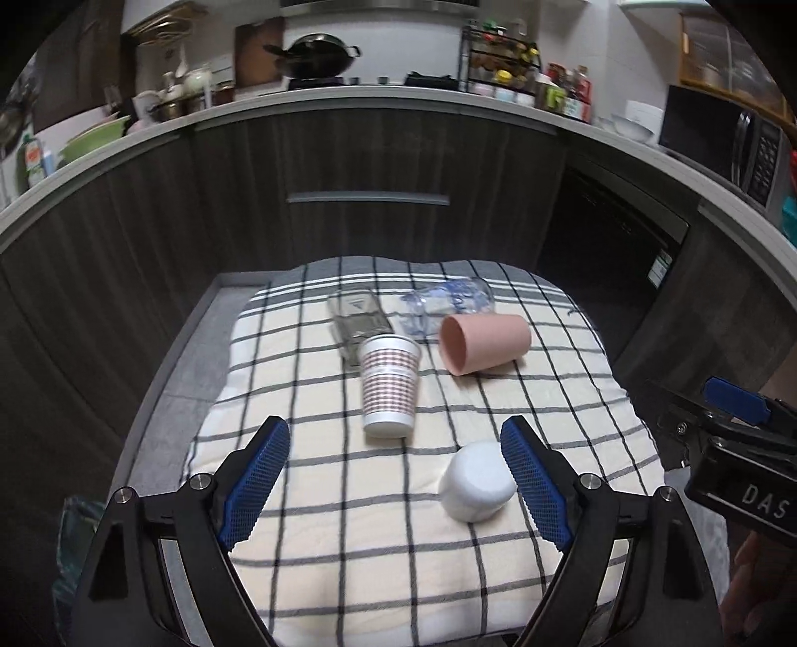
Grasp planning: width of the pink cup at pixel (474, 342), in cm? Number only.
6.7
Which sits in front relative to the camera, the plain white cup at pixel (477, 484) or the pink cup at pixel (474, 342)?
plain white cup
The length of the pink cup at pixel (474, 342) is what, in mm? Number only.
123
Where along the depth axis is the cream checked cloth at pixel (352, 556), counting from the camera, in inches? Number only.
8.8
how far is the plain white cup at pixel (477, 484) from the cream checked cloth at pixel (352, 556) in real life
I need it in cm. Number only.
13.2
